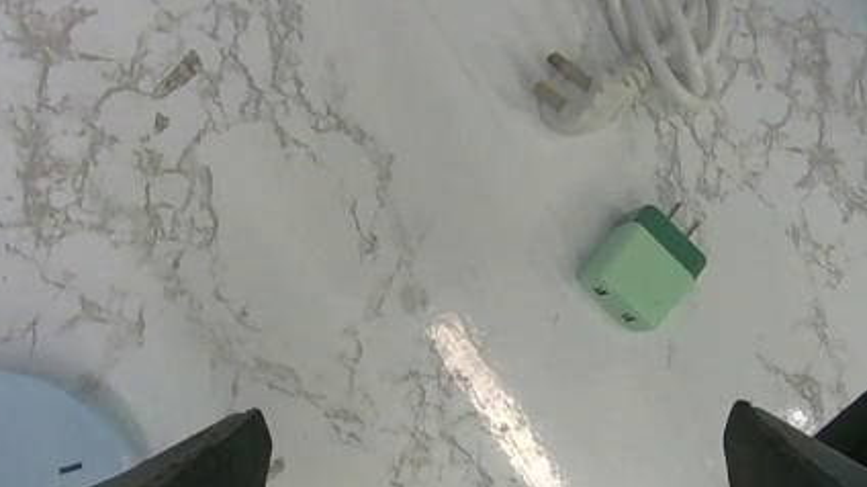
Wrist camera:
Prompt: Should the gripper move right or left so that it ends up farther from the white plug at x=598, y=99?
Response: Left

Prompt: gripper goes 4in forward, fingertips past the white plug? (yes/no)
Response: No

